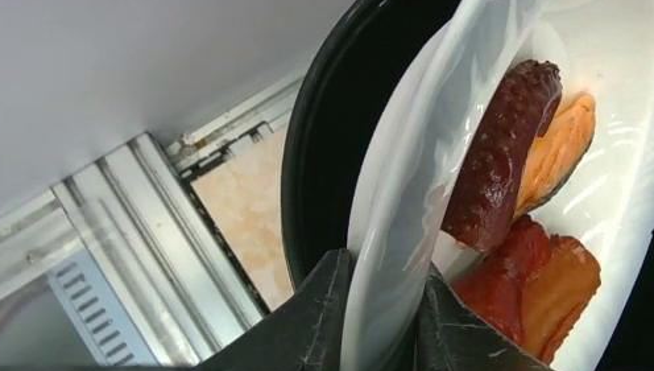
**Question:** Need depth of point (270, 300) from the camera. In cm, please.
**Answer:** 47.5 cm.

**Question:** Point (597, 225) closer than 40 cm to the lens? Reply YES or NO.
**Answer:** YES.

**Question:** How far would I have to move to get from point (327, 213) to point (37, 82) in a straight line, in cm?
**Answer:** 21.4 cm.

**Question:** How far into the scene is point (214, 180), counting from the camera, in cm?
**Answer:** 49.3 cm.

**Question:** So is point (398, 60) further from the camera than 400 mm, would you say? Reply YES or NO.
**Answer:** NO.

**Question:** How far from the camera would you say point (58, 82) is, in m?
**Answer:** 0.356 m.

